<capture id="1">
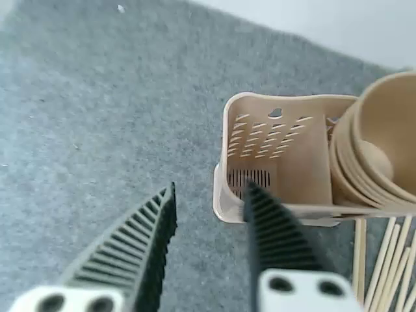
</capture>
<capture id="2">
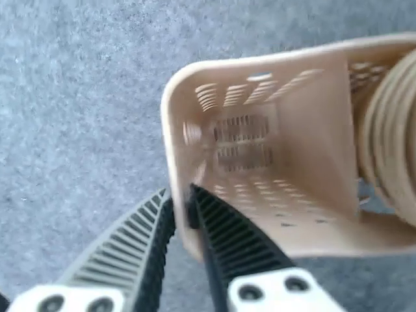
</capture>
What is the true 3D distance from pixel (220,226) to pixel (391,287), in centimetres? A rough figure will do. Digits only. 23
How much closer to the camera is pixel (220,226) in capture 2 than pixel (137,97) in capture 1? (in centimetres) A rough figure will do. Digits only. 29
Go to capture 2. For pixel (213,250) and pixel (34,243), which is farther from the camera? pixel (34,243)
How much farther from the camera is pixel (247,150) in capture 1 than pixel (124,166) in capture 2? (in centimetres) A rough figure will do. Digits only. 7
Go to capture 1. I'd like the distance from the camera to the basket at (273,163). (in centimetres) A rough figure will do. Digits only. 35
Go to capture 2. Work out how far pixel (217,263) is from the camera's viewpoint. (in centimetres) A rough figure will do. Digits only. 9
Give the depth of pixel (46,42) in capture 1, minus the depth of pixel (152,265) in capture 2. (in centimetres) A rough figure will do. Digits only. 33
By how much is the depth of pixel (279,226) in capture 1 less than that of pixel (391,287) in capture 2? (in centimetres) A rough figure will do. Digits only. 15
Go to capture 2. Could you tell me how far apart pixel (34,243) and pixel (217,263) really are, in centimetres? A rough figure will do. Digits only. 24
